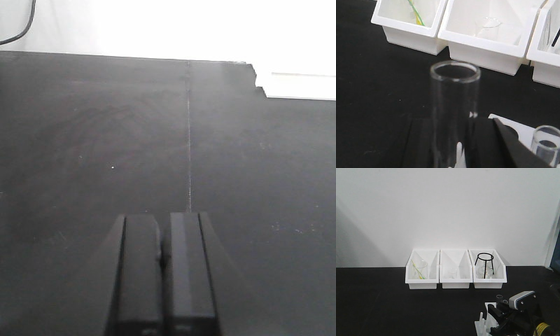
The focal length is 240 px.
what is distance between the spot at pixel [420, 49] and the spot at pixel [518, 157]
(1) 667 mm
(2) 432 mm
Answer: 2
What depth would a depth sensor at the camera report for the spot at pixel [467, 113]?
(1) 163 mm
(2) 484 mm
(3) 94 mm
(4) 281 mm
Answer: 3
From this vantage point, how far off is the spot at pixel [406, 157]?
(1) 134 mm
(2) 83 mm
Answer: 2
Find the depth of the spot at pixel [415, 165].
(1) 79 mm
(2) 197 mm
(3) 125 mm
Answer: 1
Please tell me the depth of the spot at pixel [354, 67] as seen from the camera.
(1) 459 mm
(2) 260 mm
(3) 809 mm
(4) 1425 mm
Answer: 1
how far away is the spot at pixel [518, 157] from the camera in this shot
(1) 19 mm
(2) 78 mm
(3) 9 mm
(4) 38 mm
Answer: 2
Need depth of the spot at pixel [526, 110] from the camera.
(1) 688 mm
(2) 350 mm
Answer: 2
